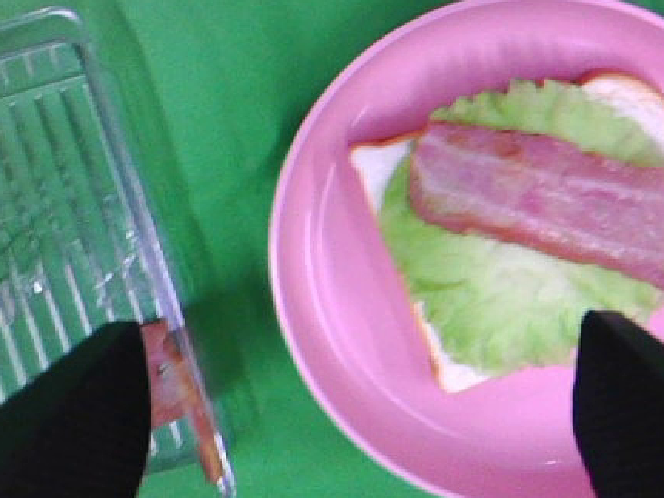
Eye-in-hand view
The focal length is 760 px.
From the look of it, the bacon at pixel (576, 205) is 0.290 m from the camera.
Between the spot at (16, 252) and the bacon at pixel (576, 205), the distance is 0.232 m.
The depth of the spot at (322, 230) is 0.318 m.
Depth-wise, of the spot at (526, 393) and the spot at (94, 486), the nearer is the spot at (94, 486).
